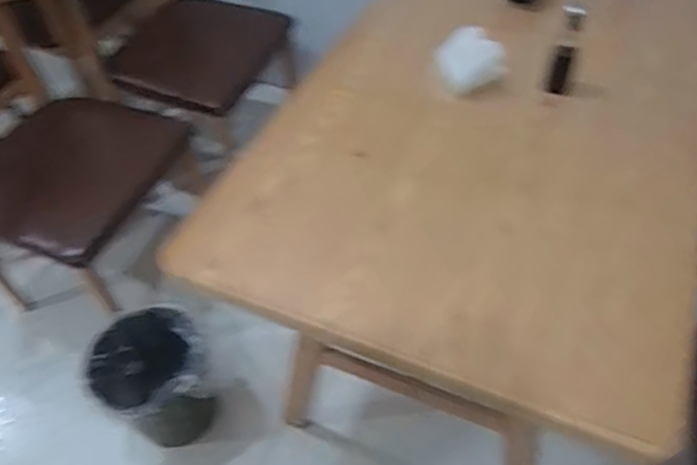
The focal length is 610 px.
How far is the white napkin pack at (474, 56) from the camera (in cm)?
104.9
